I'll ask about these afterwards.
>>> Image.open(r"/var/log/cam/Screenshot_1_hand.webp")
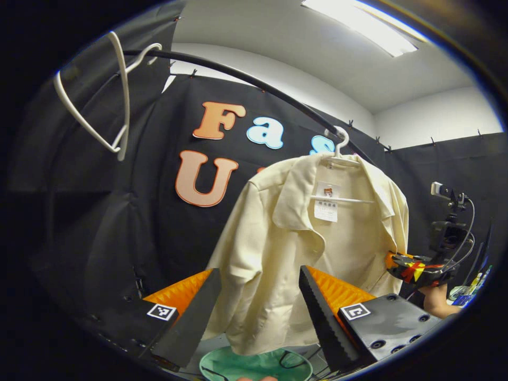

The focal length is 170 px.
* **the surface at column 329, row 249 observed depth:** 12 inches
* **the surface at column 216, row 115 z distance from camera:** 37 inches
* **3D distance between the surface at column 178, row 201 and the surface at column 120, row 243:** 18 inches
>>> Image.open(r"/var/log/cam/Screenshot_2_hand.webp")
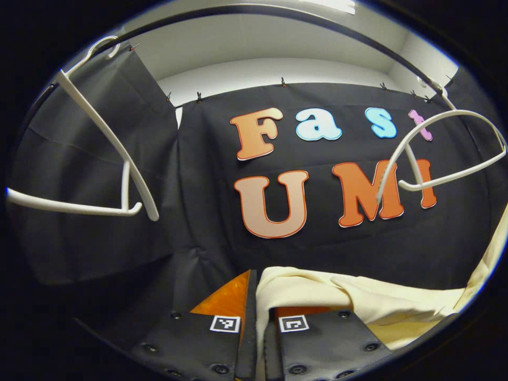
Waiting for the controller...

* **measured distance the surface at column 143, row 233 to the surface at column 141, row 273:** 7 inches
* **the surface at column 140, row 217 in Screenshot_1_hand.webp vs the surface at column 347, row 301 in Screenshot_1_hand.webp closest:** The surface at column 347, row 301 in Screenshot_1_hand.webp
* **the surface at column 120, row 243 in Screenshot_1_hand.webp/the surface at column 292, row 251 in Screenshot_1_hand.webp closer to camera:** The surface at column 292, row 251 in Screenshot_1_hand.webp
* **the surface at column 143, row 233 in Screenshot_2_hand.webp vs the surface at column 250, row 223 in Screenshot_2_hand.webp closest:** The surface at column 143, row 233 in Screenshot_2_hand.webp
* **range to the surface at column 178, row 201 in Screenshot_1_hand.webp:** 33 inches
